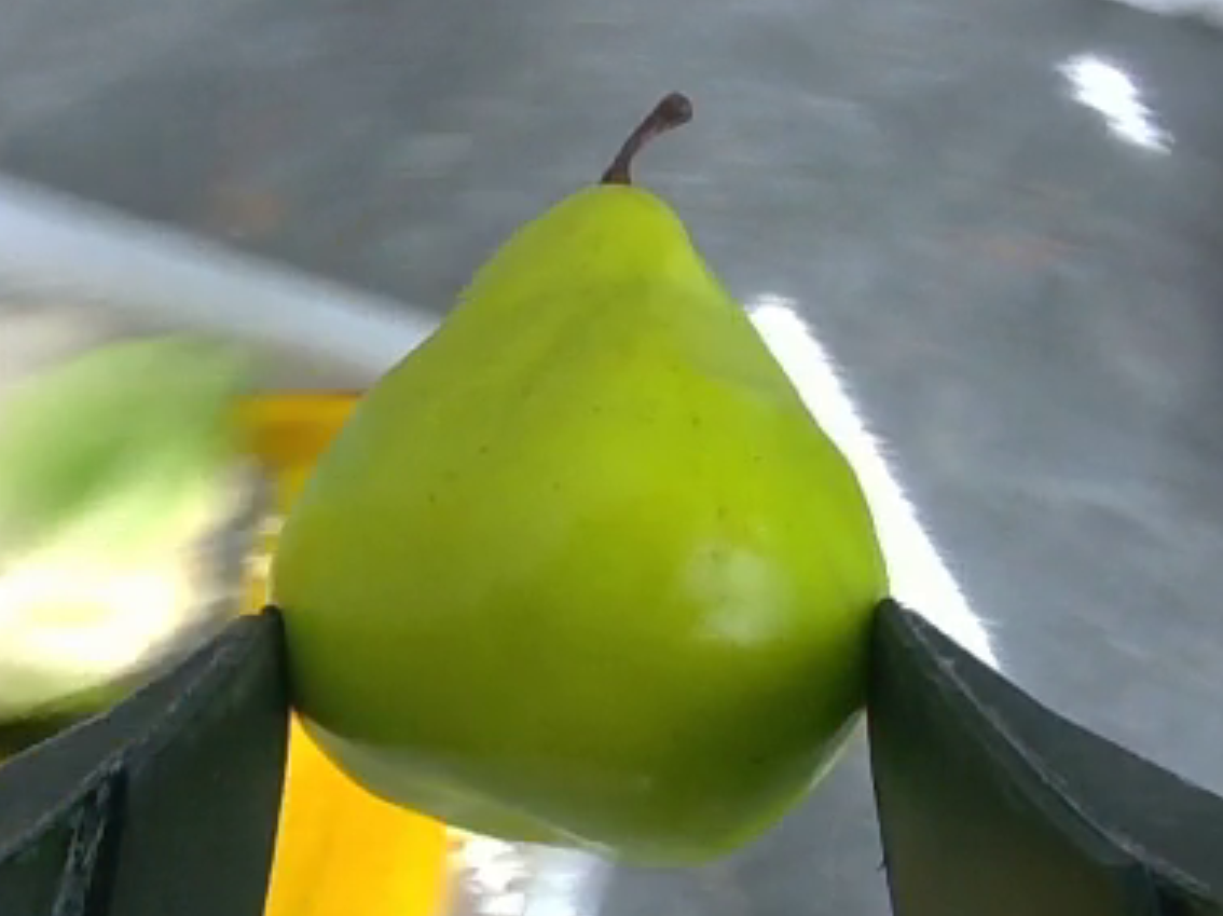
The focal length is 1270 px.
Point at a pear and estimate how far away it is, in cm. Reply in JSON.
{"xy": [580, 568], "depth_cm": 12.5}
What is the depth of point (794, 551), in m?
0.132
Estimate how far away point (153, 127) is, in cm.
38.0
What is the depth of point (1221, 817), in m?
0.086
